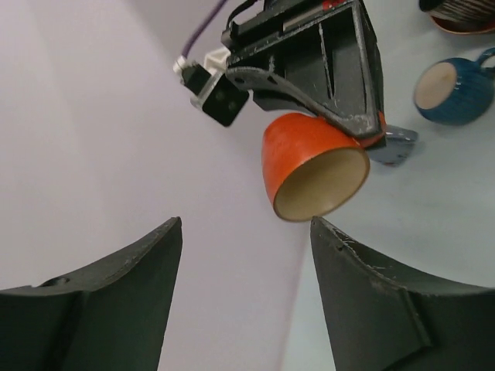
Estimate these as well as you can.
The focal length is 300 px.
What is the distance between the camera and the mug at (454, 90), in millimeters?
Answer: Approximately 372mm.
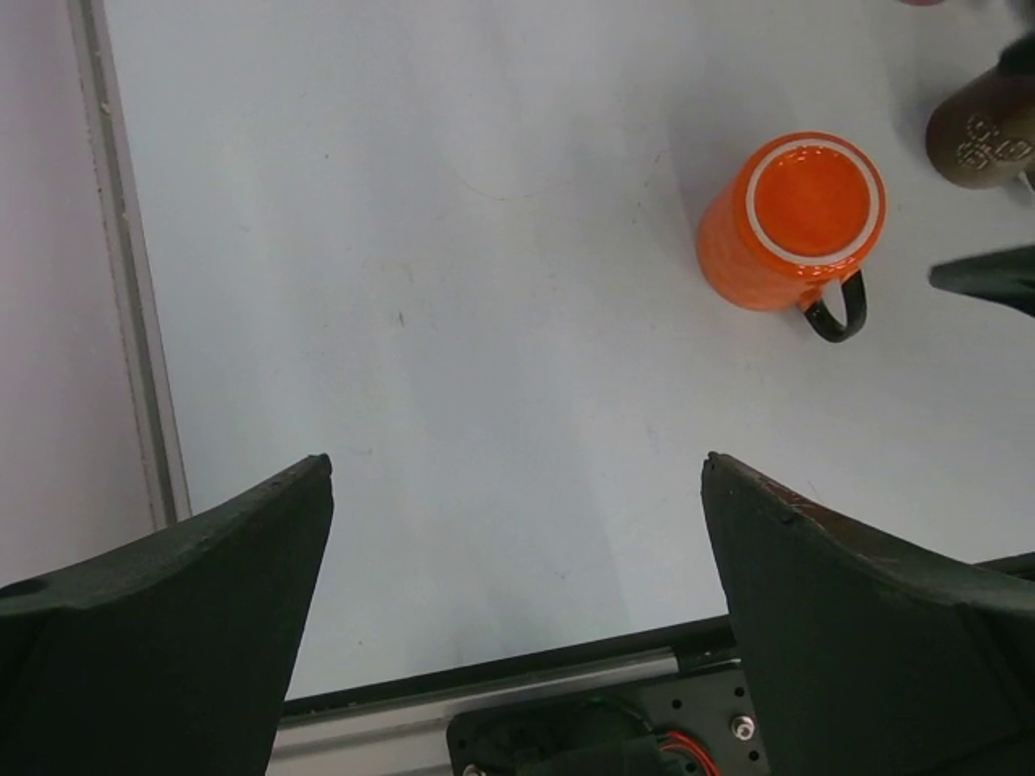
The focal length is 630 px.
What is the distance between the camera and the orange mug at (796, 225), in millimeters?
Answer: Approximately 341mm.
